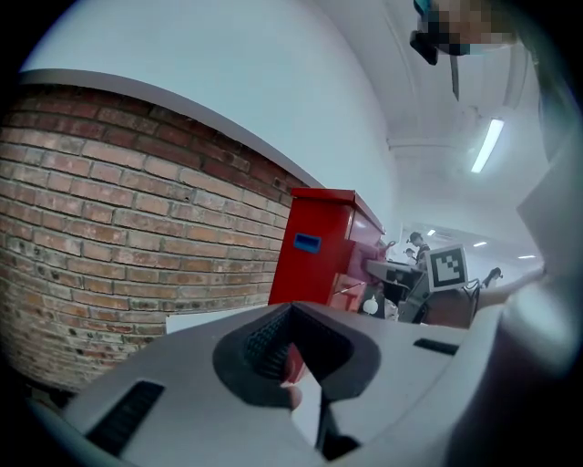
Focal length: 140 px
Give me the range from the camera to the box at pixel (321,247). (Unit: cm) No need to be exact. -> roughly 30 centimetres
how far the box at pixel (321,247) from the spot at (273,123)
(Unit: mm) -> roughly 438 millimetres
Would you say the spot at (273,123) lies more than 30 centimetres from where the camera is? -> yes
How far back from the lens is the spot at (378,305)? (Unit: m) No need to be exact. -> roughly 1.09 metres
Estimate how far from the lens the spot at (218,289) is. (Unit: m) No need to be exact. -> roughly 0.52 metres
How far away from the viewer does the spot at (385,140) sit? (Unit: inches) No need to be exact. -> roughly 57 inches
